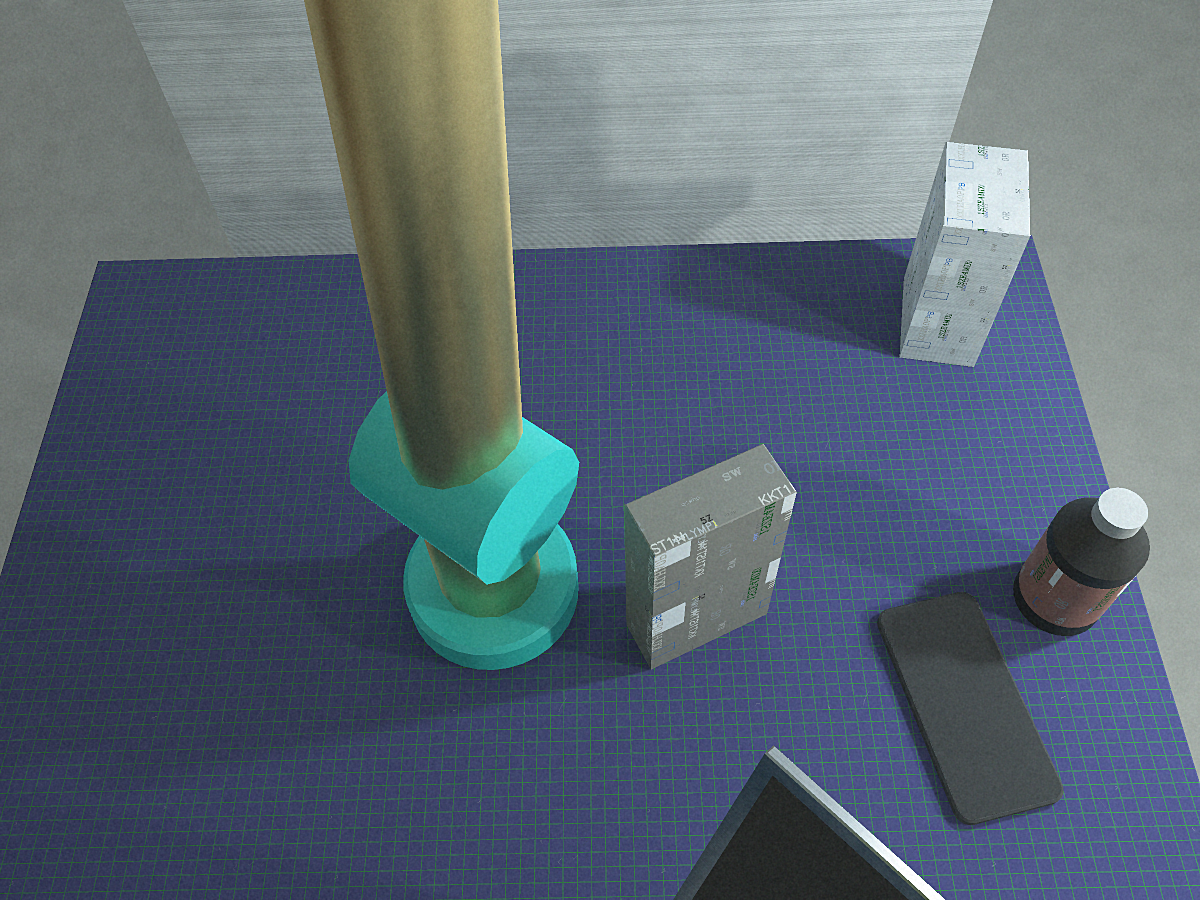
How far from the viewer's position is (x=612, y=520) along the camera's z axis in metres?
0.847

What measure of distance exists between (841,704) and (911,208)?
786mm

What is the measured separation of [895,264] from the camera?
980 millimetres

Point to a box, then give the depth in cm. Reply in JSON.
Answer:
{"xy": [705, 554], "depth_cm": 66.4}

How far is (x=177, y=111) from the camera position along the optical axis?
1.214m

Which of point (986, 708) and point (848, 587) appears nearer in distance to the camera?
point (986, 708)

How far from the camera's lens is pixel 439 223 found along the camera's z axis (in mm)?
465

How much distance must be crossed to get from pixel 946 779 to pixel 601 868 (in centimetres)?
23.4

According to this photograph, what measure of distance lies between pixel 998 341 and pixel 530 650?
0.477 m

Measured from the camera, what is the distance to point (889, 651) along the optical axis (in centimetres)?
77.8

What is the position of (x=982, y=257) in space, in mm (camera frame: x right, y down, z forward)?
(282, -142, 811)

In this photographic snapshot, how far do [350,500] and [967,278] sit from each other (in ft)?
1.651

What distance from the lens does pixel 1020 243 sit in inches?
31.22

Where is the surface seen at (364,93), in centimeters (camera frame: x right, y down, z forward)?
(-8.9, -13.4, 41.5)

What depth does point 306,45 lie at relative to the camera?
45.06 inches

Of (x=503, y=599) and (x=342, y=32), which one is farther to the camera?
(x=503, y=599)

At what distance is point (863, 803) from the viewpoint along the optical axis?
0.727 m

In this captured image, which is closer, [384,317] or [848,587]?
[384,317]
